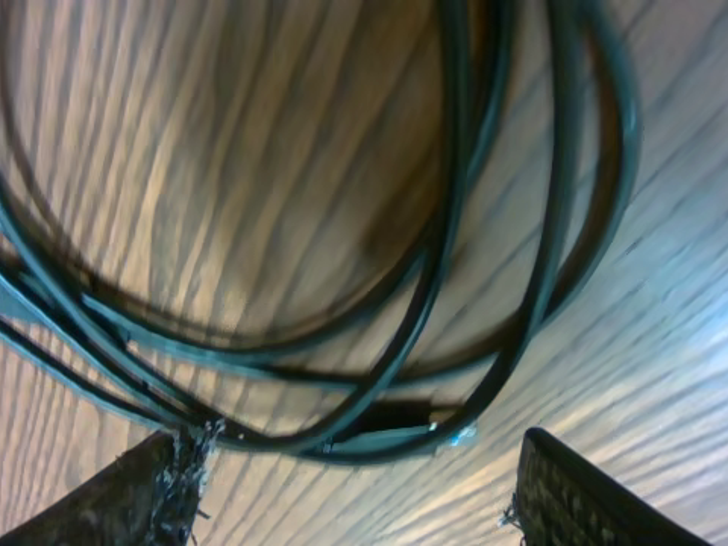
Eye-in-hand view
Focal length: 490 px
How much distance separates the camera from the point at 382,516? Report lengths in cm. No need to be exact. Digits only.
19
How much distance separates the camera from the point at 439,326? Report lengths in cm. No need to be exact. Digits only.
13
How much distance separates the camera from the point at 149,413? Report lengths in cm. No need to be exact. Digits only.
17
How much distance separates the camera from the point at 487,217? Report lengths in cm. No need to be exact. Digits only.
11
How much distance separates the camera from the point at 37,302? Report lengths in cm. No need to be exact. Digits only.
14
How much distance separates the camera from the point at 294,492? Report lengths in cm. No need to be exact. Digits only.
19
